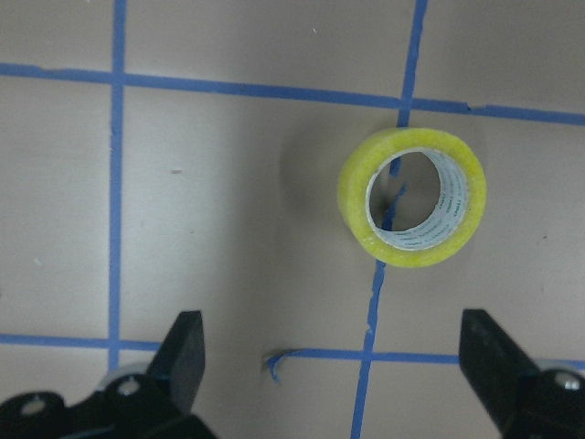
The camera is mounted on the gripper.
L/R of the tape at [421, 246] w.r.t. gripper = right
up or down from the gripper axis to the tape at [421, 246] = down
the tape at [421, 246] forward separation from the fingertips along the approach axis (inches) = 8.3
